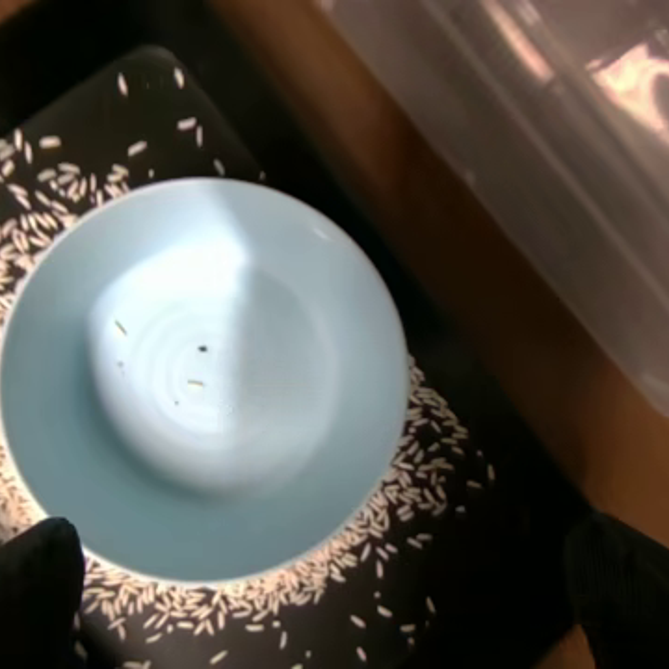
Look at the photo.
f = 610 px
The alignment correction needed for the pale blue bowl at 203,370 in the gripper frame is 1.8 inches left and 1.5 inches down.
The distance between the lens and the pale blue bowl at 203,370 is 8.8 inches.
